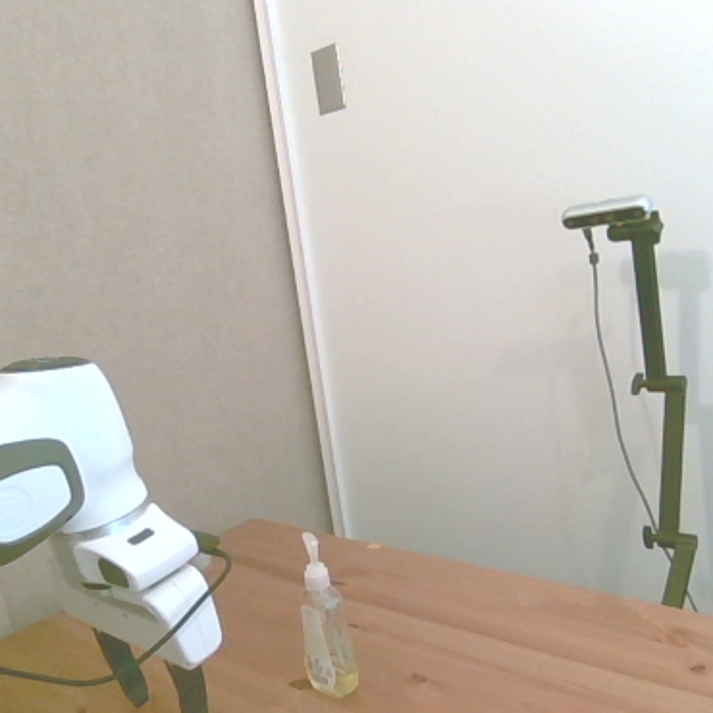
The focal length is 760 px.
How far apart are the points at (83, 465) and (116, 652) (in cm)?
22.1
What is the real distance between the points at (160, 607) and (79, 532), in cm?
8.9
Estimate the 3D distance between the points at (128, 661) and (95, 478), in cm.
22.3
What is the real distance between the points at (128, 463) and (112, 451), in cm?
2.1
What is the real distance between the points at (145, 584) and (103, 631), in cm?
16.2
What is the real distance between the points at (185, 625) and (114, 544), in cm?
8.5
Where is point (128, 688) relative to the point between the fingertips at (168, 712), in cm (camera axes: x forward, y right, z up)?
1.1, -4.1, 1.8
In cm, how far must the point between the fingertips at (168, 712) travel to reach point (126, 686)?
4.9
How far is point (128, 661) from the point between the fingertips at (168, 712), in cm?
6.1
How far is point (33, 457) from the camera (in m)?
0.540
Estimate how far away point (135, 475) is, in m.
0.635
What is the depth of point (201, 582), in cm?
61.6
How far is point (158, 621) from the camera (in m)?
0.616
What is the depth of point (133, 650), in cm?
72.9
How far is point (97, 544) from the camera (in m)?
0.605
